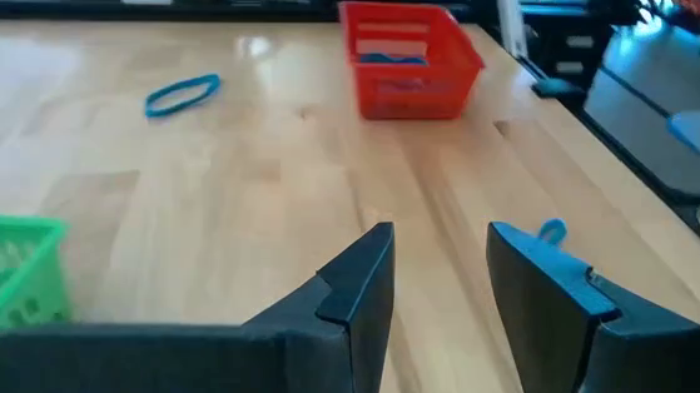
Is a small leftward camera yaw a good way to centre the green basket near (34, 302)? yes
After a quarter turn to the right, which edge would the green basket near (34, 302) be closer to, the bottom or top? top
